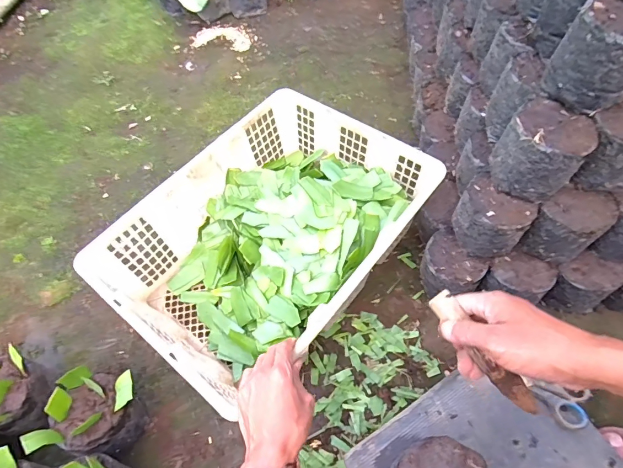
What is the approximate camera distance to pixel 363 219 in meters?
0.609

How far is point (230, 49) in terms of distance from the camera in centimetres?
107.0

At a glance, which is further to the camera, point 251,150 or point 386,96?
point 386,96

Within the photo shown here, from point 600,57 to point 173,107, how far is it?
2.885 ft

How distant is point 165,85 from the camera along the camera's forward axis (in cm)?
101.6

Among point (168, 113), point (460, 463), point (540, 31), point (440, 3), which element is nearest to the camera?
point (460, 463)

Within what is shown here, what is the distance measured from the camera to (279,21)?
1.112 meters

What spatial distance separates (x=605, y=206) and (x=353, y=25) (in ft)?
2.762

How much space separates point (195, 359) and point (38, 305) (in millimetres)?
411

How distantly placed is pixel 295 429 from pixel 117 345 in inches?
16.17

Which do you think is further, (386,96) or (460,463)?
(386,96)

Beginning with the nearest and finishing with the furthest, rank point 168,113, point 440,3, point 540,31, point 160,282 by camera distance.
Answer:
1. point 540,31
2. point 160,282
3. point 440,3
4. point 168,113

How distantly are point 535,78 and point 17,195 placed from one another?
39.91 inches

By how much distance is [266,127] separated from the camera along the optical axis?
726 millimetres

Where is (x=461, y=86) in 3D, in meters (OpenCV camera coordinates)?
(0.267, -0.262, 0.684)

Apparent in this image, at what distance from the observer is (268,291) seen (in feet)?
2.012

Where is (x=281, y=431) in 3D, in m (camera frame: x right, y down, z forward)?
(-0.030, 0.197, 0.383)

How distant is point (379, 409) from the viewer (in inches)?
22.19

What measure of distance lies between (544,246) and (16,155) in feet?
3.723

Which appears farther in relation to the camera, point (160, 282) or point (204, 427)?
point (160, 282)

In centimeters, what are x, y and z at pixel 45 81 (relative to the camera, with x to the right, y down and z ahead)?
(-74.7, -42.7, 107.6)

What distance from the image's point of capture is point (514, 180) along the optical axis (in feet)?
1.638

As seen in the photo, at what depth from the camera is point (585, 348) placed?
29.3cm
